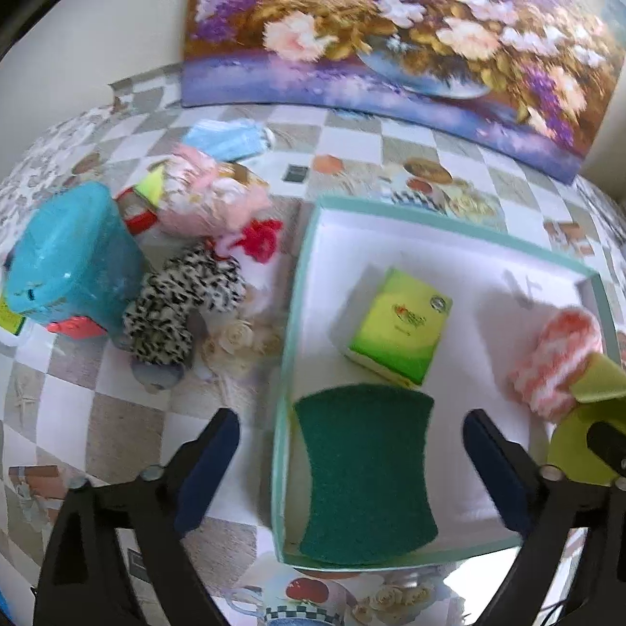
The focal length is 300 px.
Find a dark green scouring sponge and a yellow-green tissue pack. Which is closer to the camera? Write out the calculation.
Dark green scouring sponge: pixel (365, 433), depth ≈ 14.1 cm
Yellow-green tissue pack: pixel (394, 342), depth ≈ 16.7 cm
Comparison: 14.1 < 16.7
Answer: dark green scouring sponge
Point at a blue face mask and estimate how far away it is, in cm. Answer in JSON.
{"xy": [242, 137], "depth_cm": 21.3}
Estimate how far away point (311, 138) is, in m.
0.264
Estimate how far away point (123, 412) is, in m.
0.151
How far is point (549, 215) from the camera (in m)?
0.285
